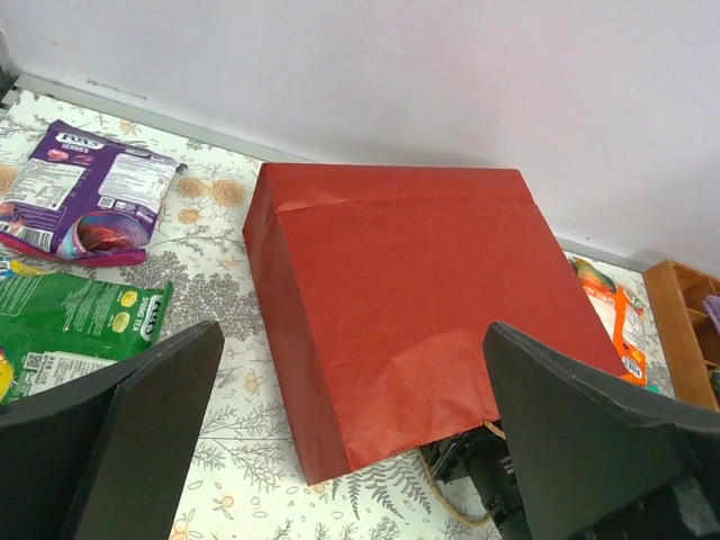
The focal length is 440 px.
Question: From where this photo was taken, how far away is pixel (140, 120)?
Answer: ~50.3 cm

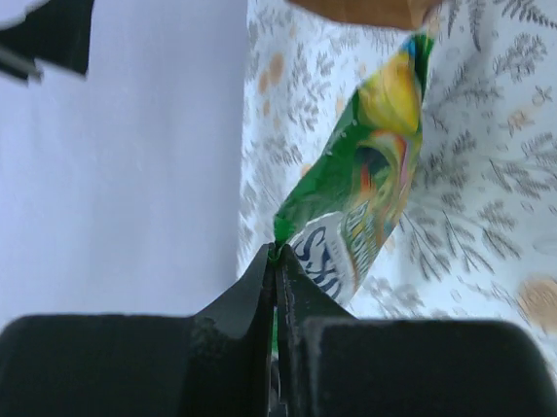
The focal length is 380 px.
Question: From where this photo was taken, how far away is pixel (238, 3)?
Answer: ~59.3 cm

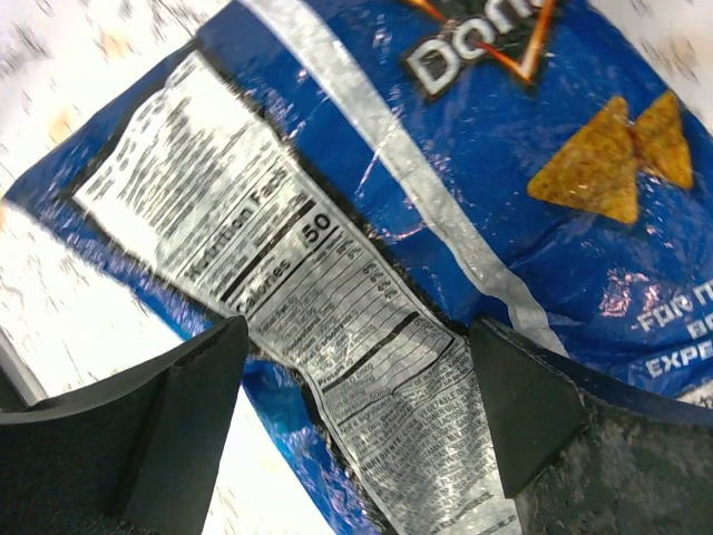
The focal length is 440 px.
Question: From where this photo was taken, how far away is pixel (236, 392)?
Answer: ~13.8 cm

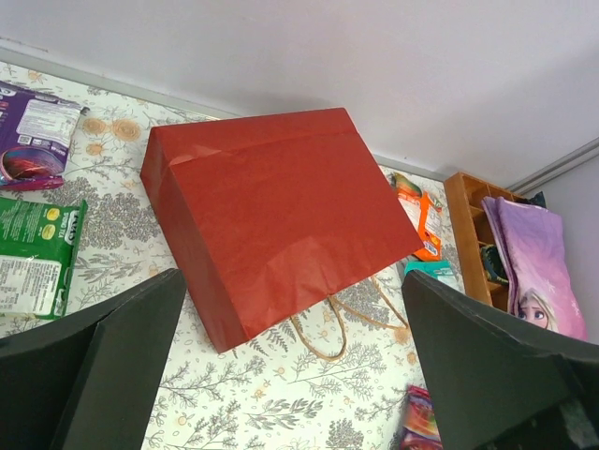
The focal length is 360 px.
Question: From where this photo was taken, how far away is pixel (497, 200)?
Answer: ~77.5 cm

